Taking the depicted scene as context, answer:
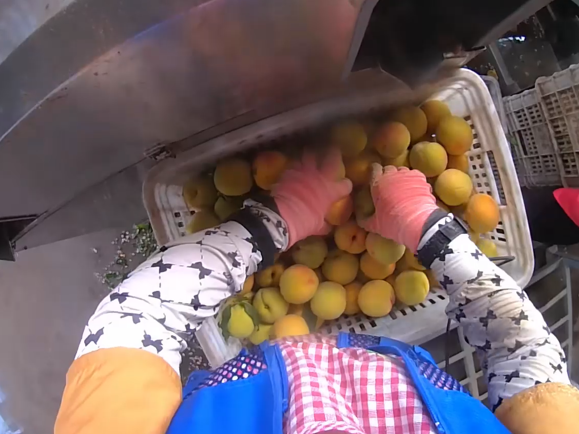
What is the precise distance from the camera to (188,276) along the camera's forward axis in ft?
0.92

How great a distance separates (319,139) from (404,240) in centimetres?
21.7

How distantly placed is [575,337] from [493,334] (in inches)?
77.56

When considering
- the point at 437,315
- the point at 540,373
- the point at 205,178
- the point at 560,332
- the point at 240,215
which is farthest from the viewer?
the point at 560,332

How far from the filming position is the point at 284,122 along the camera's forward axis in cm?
40.4

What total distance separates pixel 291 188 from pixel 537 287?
5.194 ft

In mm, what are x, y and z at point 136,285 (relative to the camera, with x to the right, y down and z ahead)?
(-136, 58, 250)

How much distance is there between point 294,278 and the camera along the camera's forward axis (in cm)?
46.8

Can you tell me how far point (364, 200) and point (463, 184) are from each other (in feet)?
0.55

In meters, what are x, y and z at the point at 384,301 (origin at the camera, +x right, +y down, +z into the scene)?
(0.148, 0.132, 0.468)

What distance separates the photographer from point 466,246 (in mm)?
328

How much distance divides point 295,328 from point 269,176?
0.771 feet

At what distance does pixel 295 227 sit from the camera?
0.39 metres

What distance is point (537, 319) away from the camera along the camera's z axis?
10.04 inches

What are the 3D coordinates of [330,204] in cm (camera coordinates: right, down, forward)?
(5.7, -1.7, 43.8)

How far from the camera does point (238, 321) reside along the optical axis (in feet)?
1.50

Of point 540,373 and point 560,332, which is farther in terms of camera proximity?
point 560,332

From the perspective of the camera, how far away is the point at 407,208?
0.38m

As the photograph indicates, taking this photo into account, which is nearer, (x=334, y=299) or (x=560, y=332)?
(x=334, y=299)

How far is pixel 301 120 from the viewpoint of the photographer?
0.41 meters

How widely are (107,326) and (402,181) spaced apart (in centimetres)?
37.6

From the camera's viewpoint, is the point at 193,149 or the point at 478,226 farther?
the point at 478,226

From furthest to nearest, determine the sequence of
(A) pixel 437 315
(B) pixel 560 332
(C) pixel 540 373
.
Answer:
(B) pixel 560 332 > (A) pixel 437 315 > (C) pixel 540 373
